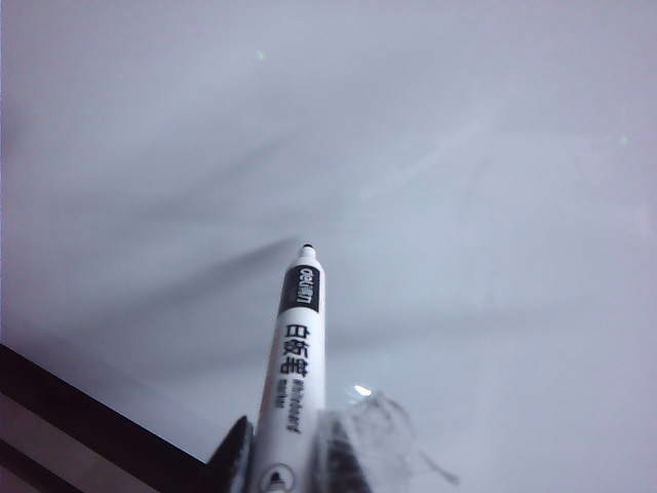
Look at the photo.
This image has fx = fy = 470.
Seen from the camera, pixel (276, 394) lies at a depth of 112 millimeters.
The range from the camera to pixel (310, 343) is 132 millimeters.
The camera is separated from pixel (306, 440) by 99 millimeters.
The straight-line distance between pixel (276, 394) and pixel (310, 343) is 23 millimeters.
